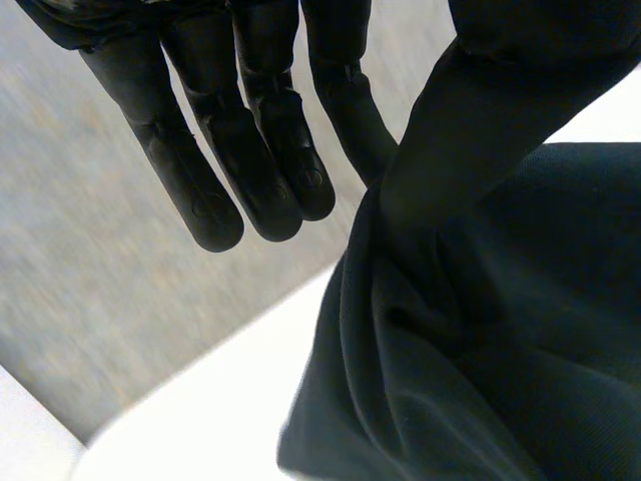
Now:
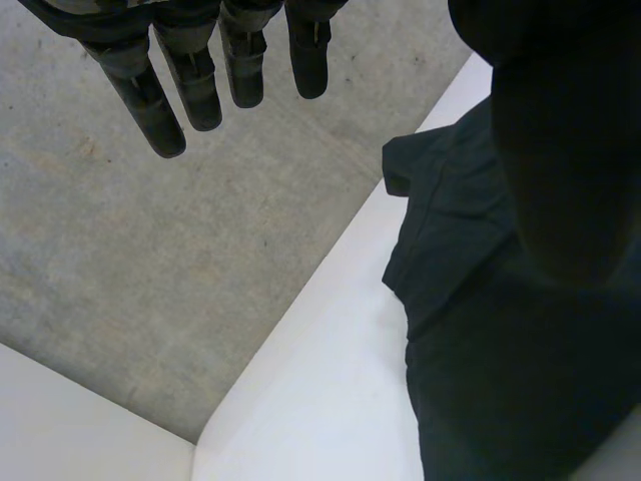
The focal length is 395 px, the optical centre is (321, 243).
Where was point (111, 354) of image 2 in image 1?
[32, 326]
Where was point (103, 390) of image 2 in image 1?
[7, 360]
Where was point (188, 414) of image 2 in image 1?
[91, 411]
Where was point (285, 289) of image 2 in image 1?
[235, 317]
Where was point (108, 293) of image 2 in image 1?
[54, 263]
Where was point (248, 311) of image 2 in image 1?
[191, 327]
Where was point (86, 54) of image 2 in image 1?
hidden
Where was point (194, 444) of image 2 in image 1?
[84, 443]
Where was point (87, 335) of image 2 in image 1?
[14, 298]
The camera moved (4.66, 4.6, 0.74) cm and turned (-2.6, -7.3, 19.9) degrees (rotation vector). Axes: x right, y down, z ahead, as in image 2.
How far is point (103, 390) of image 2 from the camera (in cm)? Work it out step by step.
Match in image 1: (7, 360)
Lens distortion: small
Without the rotation = (7, 360) rotated by (2.6, 7.3, -19.9) degrees = (134, 415)
Disparity in x = 134 - 103 = 31 px
Pixels from centre = 134 - 321 = -187 px
Depth = (focal length * move right - pixels from centre * move ahead) / disparity = (395 * 4.66 - (-187) * 0.74) / 31 = (1840.7 - (-138.38)) / 31 = 1979.08 / 31 = 63.8 cm
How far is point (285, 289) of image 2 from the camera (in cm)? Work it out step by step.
Match in image 1: (235, 317)
Lens distortion: small
Without the rotation = (235, 317) rotated by (2.6, 7.3, -19.9) degrees = (312, 314)
Disparity in x = 312 - 285 = 27 px
Pixels from centre = 312 - 321 = -9 px
Depth = (focal length * move right - pixels from centre * move ahead) / disparity = (395 * 4.66 - (-9) * 0.74) / 27 = (1840.7 - (-6.66)) / 27 = 1847.36 / 27 = 68.4 cm
